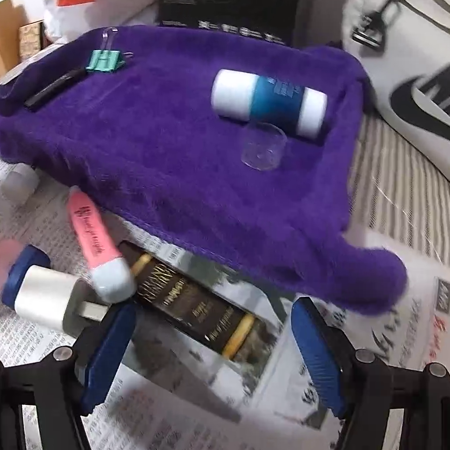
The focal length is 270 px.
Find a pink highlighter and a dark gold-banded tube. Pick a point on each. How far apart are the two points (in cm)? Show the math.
Pink highlighter: pixel (95, 246), depth ≈ 11.4 cm
Dark gold-banded tube: pixel (195, 305), depth ≈ 11.4 cm
Offset across the image ≈ 5.2 cm
Depth offset = 11.4 − 11.4 = 0.0 cm
Total distance = √(offset across the image² + depth offset²) = √(5.2² + 0.0²) = 5.2 cm
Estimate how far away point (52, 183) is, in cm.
16.4
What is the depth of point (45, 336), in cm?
11.0
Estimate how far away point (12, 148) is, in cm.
15.9
